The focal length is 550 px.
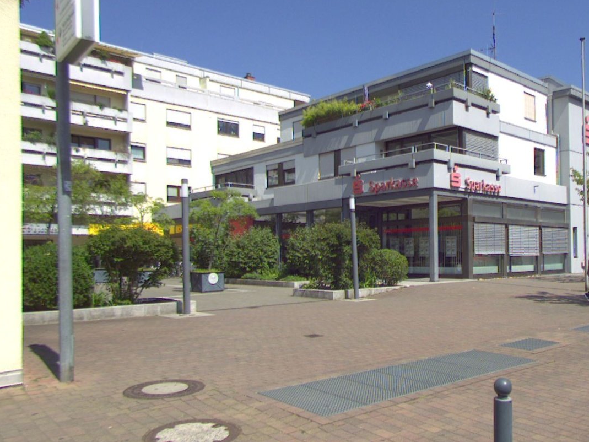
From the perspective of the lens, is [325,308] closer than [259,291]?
Yes

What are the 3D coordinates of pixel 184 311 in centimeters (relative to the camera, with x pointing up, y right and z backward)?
(-199, -247, -1285)

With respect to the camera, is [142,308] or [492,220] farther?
[492,220]

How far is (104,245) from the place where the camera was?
12.5 meters

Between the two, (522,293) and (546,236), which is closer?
(522,293)

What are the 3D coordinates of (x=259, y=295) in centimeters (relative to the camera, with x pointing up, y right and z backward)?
(-239, -113, -1828)

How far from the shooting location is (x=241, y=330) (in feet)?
31.1

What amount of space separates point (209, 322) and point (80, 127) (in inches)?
1172

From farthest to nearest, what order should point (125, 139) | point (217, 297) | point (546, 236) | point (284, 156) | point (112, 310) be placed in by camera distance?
point (125, 139), point (284, 156), point (546, 236), point (217, 297), point (112, 310)

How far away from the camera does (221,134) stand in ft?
145

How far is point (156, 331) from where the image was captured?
968 centimetres

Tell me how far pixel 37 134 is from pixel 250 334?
3022 cm

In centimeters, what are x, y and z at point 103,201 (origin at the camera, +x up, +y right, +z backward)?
(96, -991, -3034)

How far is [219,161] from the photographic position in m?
36.7

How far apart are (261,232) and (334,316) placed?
52.9ft

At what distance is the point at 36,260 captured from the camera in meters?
11.8

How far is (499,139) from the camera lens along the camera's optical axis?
79.1 ft

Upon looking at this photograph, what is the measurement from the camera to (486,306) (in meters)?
12.7

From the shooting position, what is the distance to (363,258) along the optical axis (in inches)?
698

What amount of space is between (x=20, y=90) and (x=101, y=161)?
106ft

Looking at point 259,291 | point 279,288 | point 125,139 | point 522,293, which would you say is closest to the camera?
point 522,293

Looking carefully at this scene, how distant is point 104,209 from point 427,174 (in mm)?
23663

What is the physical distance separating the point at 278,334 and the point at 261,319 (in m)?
2.31
